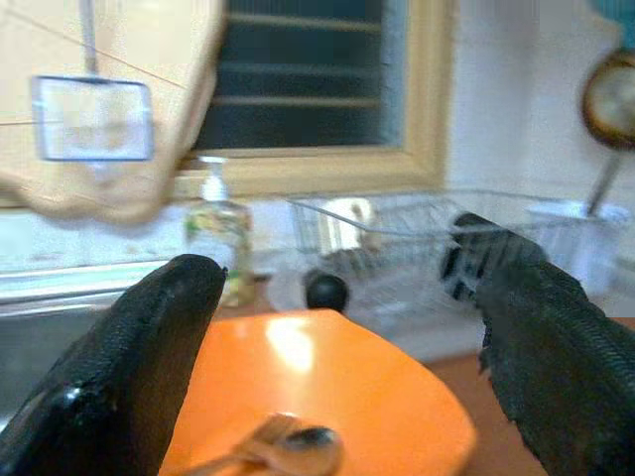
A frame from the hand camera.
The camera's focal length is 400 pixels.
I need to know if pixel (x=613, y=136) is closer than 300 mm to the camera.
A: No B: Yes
A
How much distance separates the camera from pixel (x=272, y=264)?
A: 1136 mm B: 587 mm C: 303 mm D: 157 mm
B
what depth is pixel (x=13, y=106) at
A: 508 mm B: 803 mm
A
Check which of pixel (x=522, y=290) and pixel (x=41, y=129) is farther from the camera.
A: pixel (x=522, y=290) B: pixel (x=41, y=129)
B
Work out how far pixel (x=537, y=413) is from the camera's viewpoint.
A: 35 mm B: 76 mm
B
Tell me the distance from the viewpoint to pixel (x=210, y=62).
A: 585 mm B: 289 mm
A
